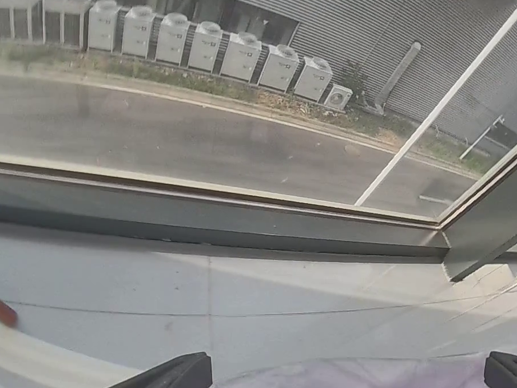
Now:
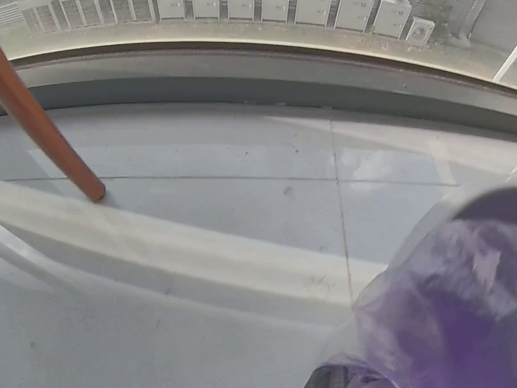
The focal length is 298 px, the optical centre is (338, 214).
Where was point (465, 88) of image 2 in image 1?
[333, 220]
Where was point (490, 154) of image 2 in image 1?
[351, 277]
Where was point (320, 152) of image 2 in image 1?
[196, 289]
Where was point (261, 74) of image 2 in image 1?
[148, 216]
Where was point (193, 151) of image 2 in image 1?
[89, 284]
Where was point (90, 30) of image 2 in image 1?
[3, 148]
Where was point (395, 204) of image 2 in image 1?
[256, 334]
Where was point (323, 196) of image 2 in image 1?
[195, 331]
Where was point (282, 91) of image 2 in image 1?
[167, 230]
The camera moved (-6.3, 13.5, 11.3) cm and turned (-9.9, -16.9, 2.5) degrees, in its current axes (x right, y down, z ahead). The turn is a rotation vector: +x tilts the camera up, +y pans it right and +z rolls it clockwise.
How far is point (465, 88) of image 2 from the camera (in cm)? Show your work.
Match in image 1: (333, 220)
Lens distortion: too large to triangulate
Estimated depth ≈ 50.9 cm
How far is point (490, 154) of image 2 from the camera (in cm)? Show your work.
Match in image 1: (351, 277)
Lens distortion: too large to triangulate
Estimated depth ≈ 51.7 cm
